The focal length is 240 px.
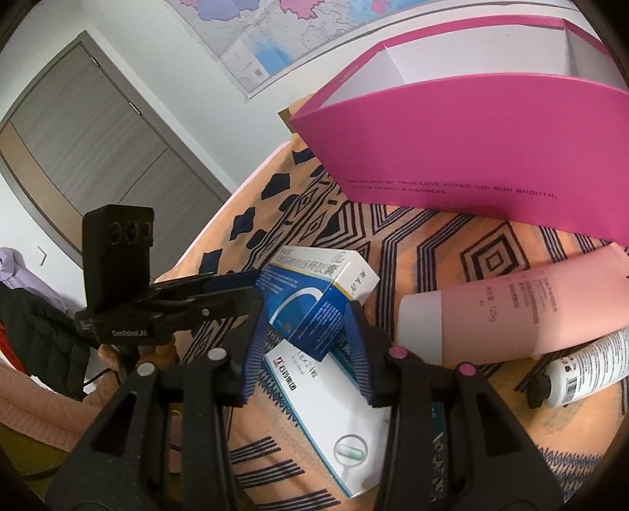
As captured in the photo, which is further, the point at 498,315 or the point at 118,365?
the point at 118,365

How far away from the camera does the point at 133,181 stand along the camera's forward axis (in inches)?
40.31

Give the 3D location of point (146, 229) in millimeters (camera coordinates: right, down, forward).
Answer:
(-152, -16, 197)

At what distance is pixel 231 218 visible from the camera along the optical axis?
1.326 feet

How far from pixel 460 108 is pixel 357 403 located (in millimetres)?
159

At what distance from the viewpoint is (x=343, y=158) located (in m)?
0.189

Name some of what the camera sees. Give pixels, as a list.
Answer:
- grey-brown door (91, 145)

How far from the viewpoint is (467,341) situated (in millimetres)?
84

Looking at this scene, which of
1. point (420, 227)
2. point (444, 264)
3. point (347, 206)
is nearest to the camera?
point (444, 264)

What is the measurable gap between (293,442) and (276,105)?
70.3 centimetres

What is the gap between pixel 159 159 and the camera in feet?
3.588

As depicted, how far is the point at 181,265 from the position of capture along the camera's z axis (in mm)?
413

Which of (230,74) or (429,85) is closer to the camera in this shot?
(429,85)

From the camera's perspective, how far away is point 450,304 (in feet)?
0.319

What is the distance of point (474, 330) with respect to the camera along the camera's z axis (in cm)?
8.3

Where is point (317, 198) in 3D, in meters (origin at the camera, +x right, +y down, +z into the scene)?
(0.014, -0.057, 0.285)

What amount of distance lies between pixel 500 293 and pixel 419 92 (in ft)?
0.355

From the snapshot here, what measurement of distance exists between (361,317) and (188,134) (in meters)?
1.413
